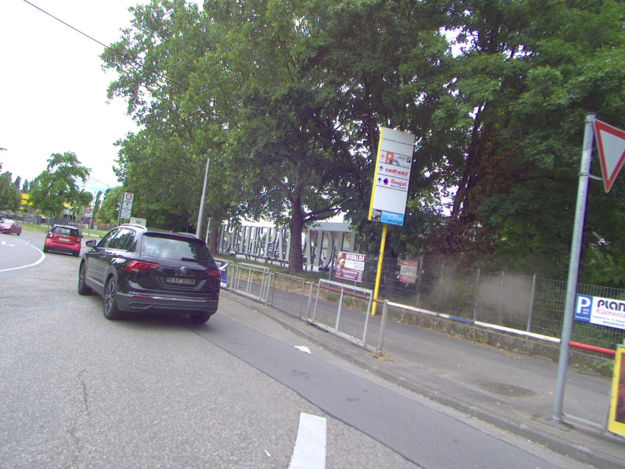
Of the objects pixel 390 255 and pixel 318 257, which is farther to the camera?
pixel 318 257

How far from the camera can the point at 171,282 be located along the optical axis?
596 cm

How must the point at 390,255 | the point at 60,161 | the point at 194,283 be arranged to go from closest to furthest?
the point at 194,283 < the point at 390,255 < the point at 60,161

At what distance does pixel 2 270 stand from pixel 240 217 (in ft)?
66.2

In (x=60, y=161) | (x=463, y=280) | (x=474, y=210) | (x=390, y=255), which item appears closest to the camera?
(x=463, y=280)

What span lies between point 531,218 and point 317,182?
33.0ft

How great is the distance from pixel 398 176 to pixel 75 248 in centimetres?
1709

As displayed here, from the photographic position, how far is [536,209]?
401 inches

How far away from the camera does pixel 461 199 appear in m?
12.6

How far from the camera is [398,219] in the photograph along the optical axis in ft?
36.0

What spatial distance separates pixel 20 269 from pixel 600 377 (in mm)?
14292

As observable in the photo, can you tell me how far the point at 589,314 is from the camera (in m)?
7.92

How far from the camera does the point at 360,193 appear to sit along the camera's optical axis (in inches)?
568

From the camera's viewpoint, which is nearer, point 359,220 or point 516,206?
point 516,206

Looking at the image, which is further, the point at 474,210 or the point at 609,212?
the point at 474,210

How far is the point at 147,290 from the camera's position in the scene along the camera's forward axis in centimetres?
575

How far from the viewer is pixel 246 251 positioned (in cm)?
2811

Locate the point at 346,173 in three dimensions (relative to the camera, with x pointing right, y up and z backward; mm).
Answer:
(1231, 2169, -14403)

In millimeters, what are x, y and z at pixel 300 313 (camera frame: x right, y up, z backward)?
(-276, -1783, -9003)

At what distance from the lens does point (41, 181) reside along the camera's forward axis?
58345mm

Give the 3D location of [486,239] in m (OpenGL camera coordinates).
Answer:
(5.44, -0.17, -12.51)

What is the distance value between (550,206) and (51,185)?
7149 centimetres

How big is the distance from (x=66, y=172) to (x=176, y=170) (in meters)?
44.5
